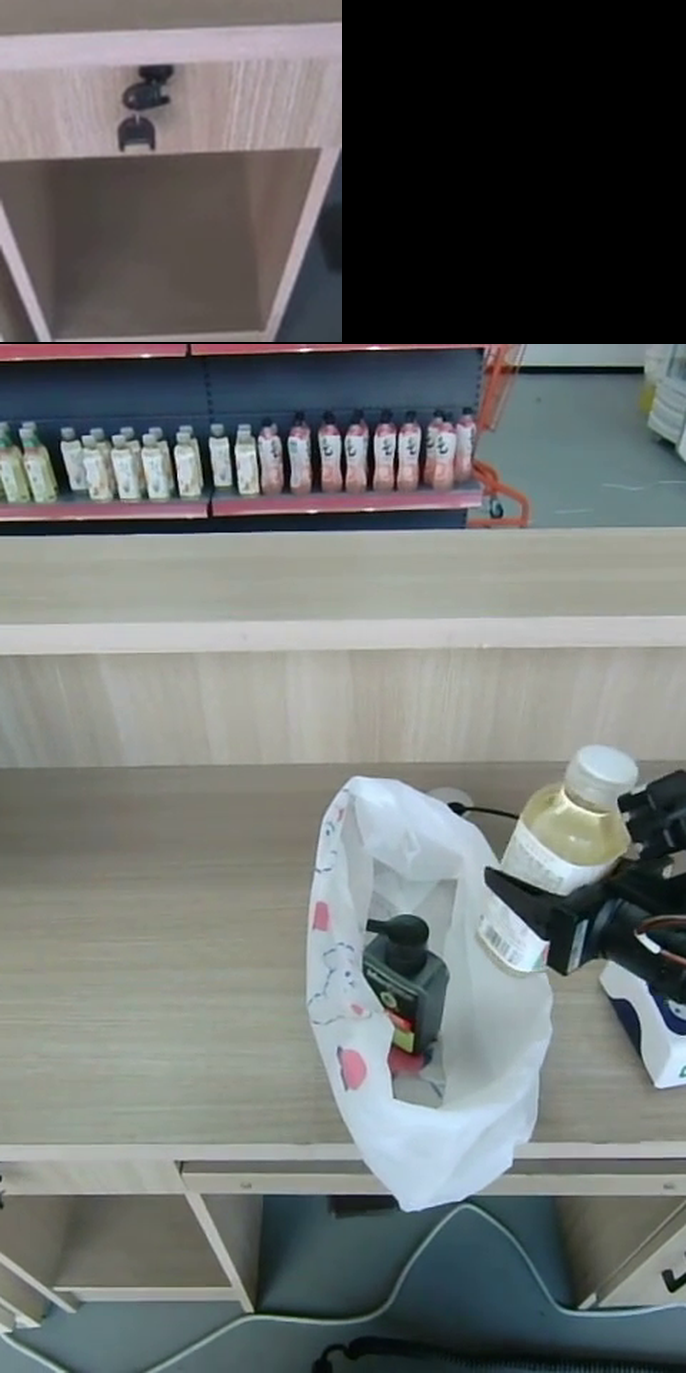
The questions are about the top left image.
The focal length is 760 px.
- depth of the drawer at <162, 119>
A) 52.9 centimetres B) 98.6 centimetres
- A
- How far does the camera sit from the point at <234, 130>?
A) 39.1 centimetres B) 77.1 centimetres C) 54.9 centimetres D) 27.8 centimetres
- C
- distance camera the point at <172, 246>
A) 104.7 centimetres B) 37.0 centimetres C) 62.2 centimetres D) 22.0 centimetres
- A
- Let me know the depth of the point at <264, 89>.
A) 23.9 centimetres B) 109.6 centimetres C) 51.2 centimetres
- C
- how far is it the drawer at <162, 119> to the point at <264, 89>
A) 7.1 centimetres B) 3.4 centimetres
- A
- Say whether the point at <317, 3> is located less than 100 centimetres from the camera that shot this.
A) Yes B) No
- A
